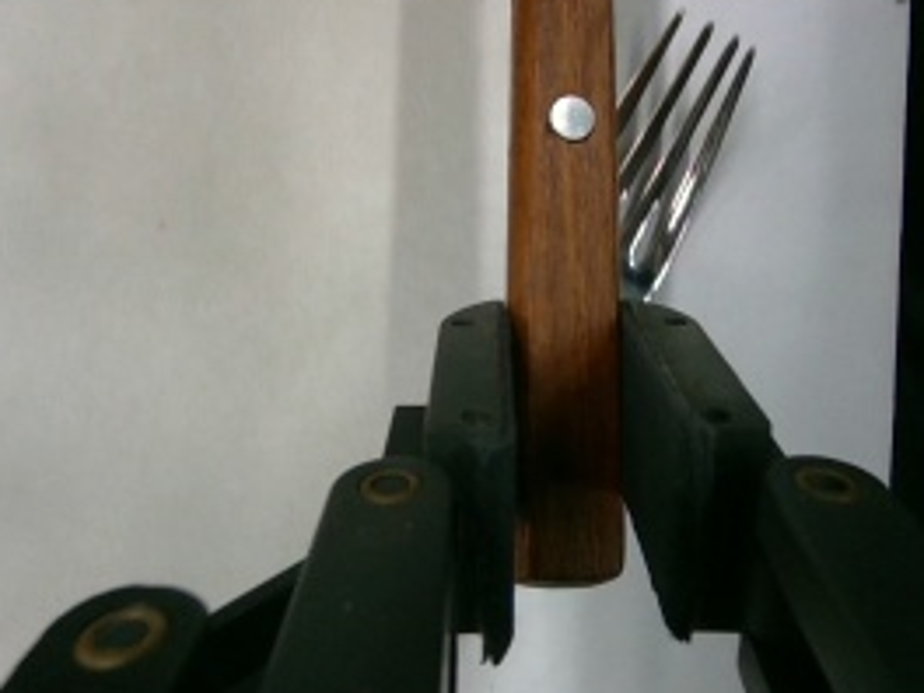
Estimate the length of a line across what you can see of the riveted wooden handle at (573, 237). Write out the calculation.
Actual size ≈ 1.2 cm
Endpoints: (508, 238), (616, 237)
Apparent size = √((616 − 508)² + (238 − 237)²) = 108 px
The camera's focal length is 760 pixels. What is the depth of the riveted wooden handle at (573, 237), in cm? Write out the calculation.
Depth = focal length × actual size / apparent size = 760 × 1.2 / 108 = 8.4 cm
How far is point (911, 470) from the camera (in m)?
0.194
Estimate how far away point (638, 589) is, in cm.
14.3
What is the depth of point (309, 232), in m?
0.149
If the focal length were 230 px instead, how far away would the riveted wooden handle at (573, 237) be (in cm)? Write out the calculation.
Depth = focal length × actual size / apparent size = 230 × 1.2 / 108 = 2.6 cm
